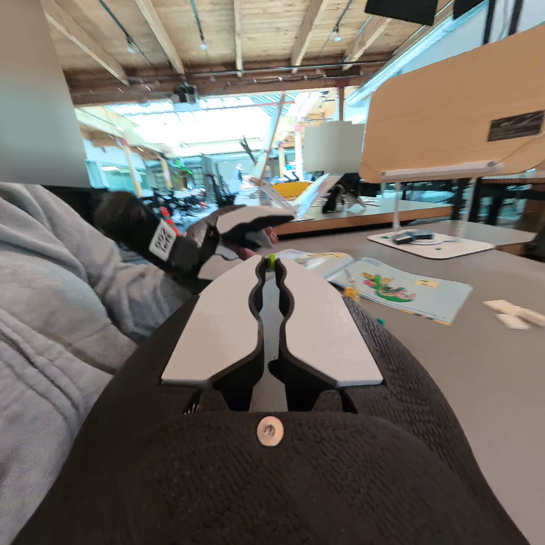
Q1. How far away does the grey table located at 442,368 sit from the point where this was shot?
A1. 8.4 in

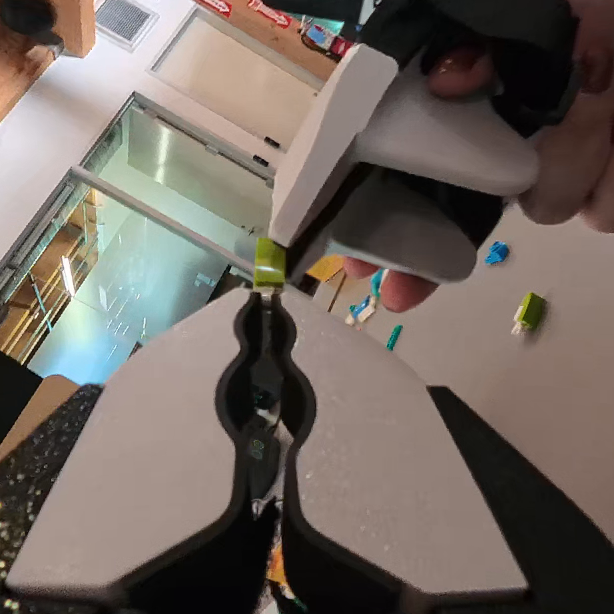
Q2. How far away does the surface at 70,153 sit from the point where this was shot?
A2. 171.0 in

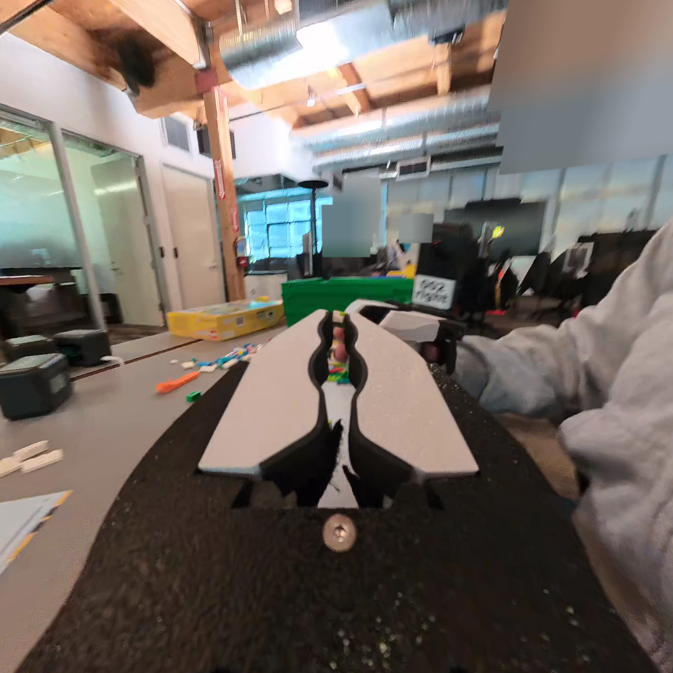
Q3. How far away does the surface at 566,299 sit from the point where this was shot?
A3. 136.7 in

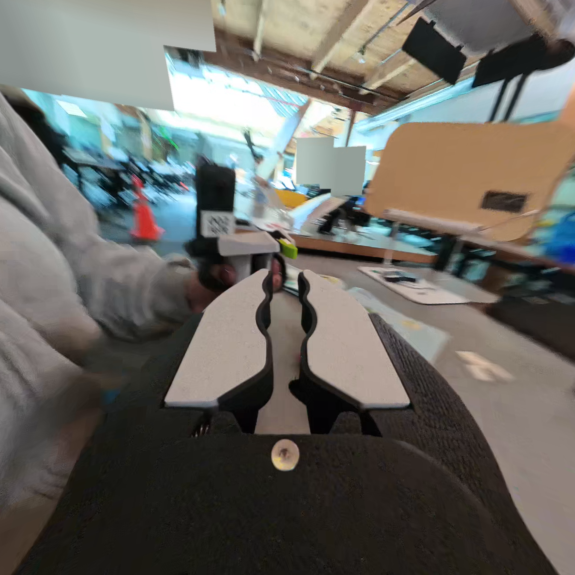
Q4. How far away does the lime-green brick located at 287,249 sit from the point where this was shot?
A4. 6.7 in

